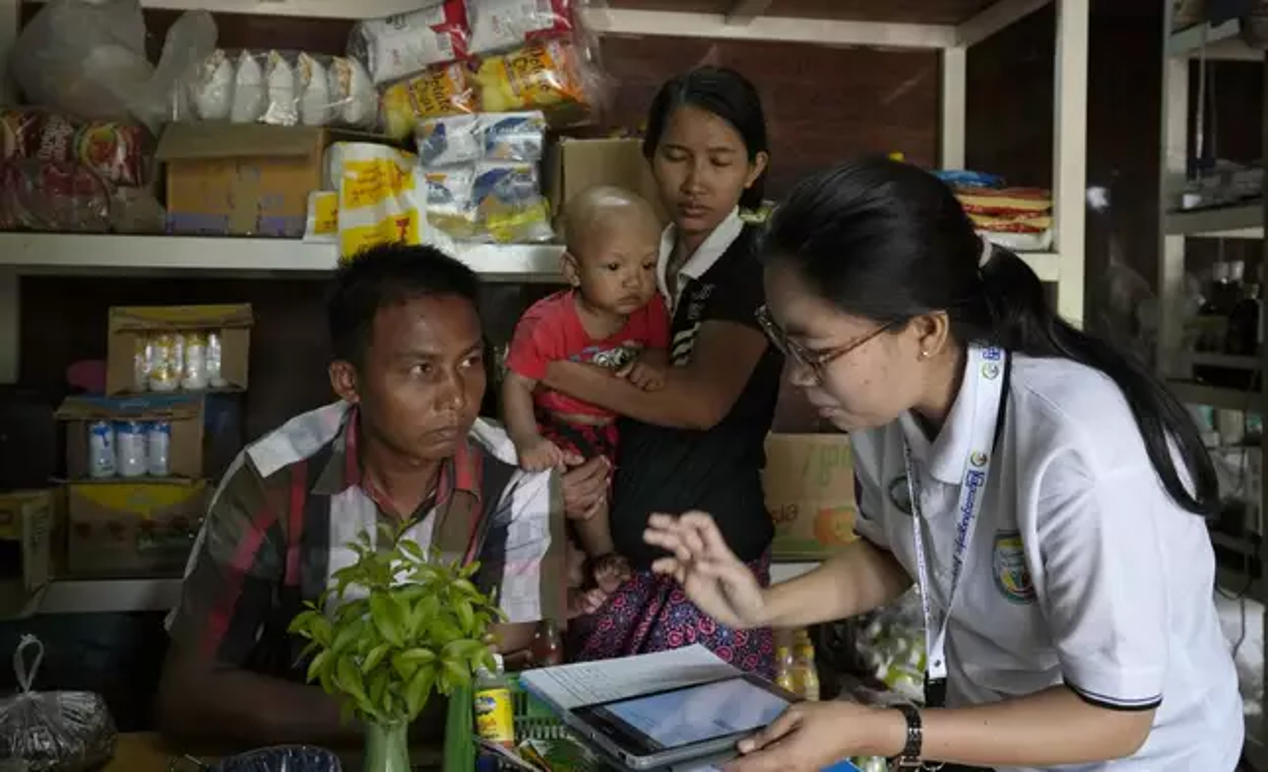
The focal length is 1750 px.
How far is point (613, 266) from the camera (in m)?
2.572
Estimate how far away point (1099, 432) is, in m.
1.887
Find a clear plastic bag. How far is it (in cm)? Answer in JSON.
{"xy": [282, 89], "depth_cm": 285.6}
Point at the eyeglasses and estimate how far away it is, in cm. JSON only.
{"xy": [806, 353], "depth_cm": 198.3}
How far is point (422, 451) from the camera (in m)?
2.424
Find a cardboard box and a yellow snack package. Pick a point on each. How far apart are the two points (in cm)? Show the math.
Cardboard box: at (245, 176), depth ≈ 280.7 cm
Yellow snack package: at (377, 195), depth ≈ 278.1 cm
Difference across the image ≈ 21.8 cm
Depth difference = 280.7 − 278.1 = 2.6 cm
Distance = √(difference across the image² + depth difference²) = √(21.8² + 2.6²) = 22.0 cm
